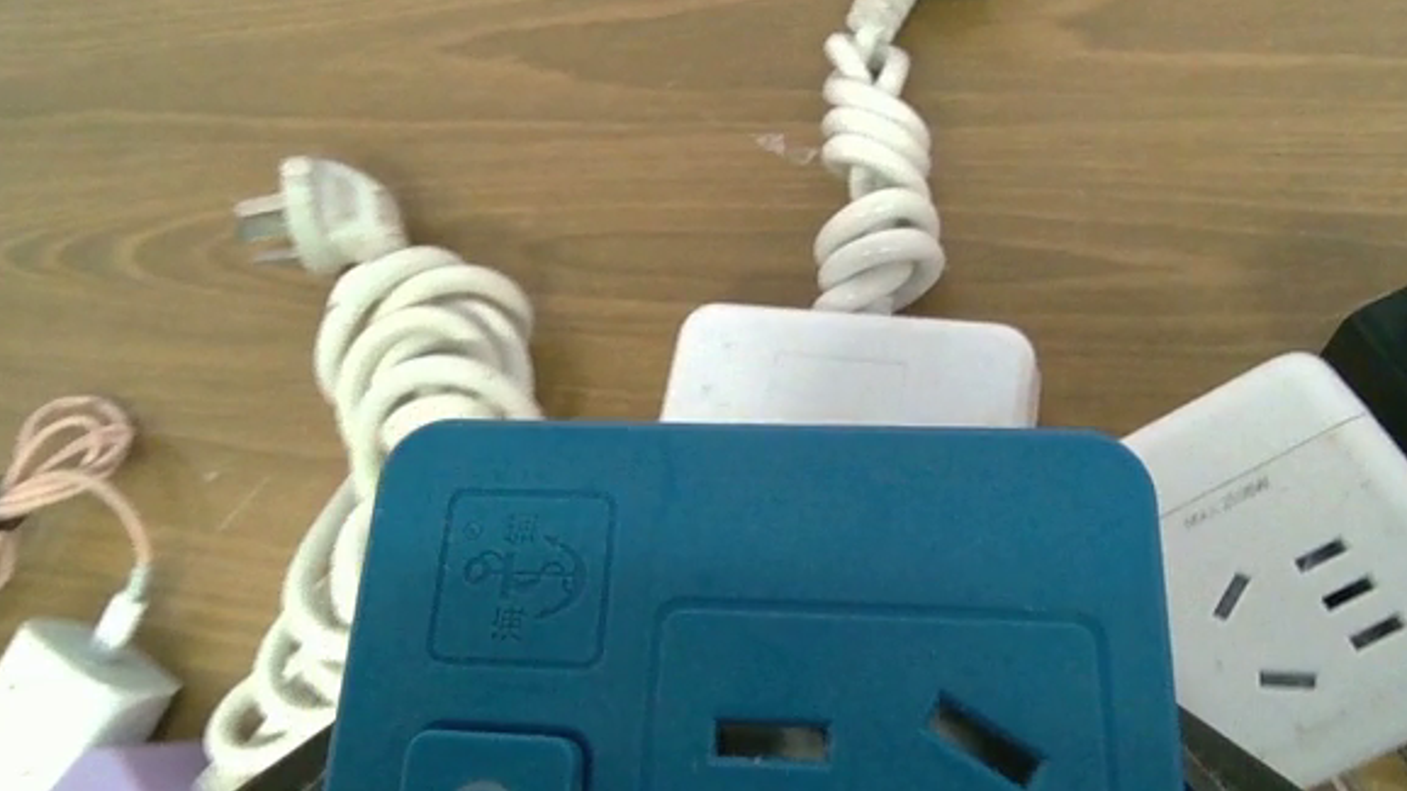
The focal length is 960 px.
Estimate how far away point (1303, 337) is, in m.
0.206
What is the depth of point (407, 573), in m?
0.071
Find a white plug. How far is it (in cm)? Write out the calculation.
Location: (1342, 619)
Edges: (1219, 390), (1396, 745)
Apparent size = sqrt((1396 - 1219)^2 + (745 - 390)^2) = 397 px
Actual size ≈ 5.6 cm
Depth = focal length * actual size / apparent size = 960 * 5.6 / 397 = 13.5 cm
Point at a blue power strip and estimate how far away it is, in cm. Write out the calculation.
Location: (741, 709)
Edges: (342, 707), (1174, 707)
Apparent size = 1174 - 342 = 832 px
Actual size ≈ 5.9 cm
Depth = focal length * actual size / apparent size = 960 * 5.9 / 832 = 6.8 cm
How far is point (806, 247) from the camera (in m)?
0.248
